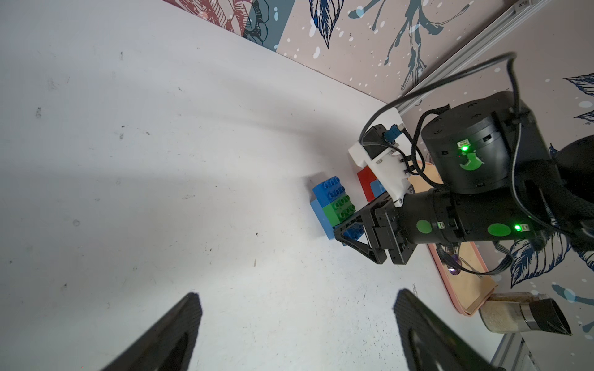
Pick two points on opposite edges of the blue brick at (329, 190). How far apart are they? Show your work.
Real span ≈ 4.8 cm
Edge pixels: (316, 198), (341, 184)
Apparent span = √((341 − 316)² + (198 − 184)²) = 29 px
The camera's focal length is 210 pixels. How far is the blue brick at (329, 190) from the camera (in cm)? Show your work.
Distance = focal length × real span / apparent span = 210 × 4.8 / 29 = 34.8 cm
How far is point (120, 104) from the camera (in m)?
0.242
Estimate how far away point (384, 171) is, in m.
0.252
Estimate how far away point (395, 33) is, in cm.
60.1
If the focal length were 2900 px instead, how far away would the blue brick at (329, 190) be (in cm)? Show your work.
Distance = focal length × real span / apparent span = 2900 × 4.8 / 29 = 480.0 cm
